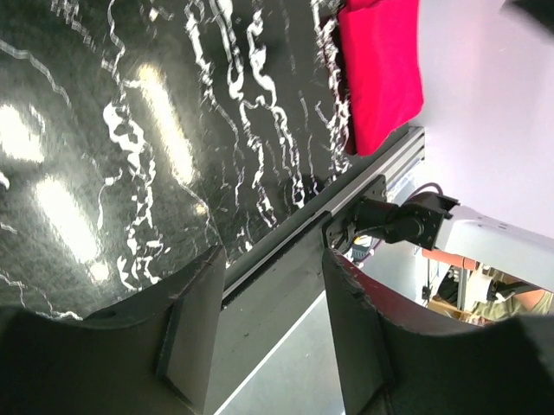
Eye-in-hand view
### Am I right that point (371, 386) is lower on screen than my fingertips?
Yes.

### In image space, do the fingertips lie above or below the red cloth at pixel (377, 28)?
In the 2D image, the fingertips are below the red cloth at pixel (377, 28).

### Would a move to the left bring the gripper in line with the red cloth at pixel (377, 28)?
no

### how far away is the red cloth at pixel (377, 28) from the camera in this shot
The red cloth at pixel (377, 28) is at a depth of 46.5 centimeters.

